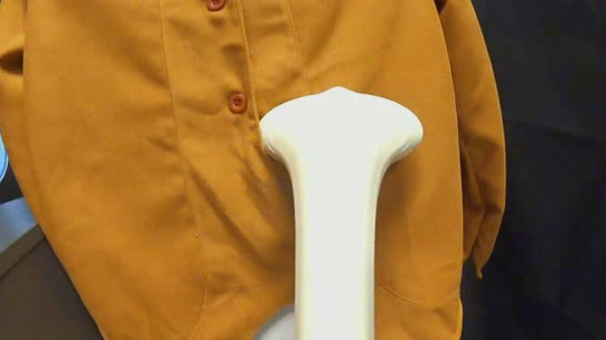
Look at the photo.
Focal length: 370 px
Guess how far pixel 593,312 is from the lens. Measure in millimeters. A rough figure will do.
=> ~437 millimeters
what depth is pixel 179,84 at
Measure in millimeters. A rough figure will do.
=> ~265 millimeters
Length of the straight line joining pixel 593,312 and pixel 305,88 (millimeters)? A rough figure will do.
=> ~622 millimeters
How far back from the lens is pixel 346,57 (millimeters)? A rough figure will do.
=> ~282 millimeters
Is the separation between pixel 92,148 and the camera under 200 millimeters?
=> No
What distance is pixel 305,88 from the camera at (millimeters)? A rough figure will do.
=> ~280 millimeters
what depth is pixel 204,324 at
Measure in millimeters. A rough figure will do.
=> ~277 millimeters
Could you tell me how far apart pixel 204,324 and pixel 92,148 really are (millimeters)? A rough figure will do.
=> ~192 millimeters
